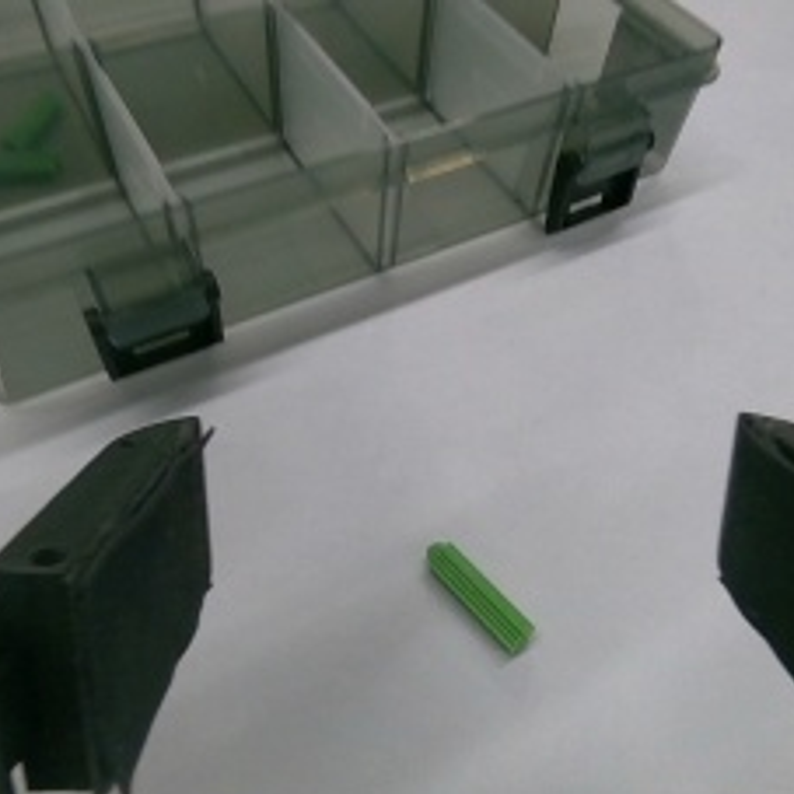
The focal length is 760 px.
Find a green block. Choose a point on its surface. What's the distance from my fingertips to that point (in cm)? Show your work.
Where the fingertips would meet: at (457, 463), depth ≈ 11.2 cm
Green block: at (456, 571), depth ≈ 14.8 cm
Forward = object depth − fingertip depth = 14.8 − 11.2 = 3.6 cm
Right of the fingertips ≈ 0.3 cm
Down from the fingertips ≈ 2.3 cm
Distance = √(forward² + right² + down²) = √(3.6² + 0.3² + 2.3²) = 4.3 cm
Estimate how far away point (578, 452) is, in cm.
16.9
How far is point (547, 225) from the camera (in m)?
0.200
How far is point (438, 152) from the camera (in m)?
0.167
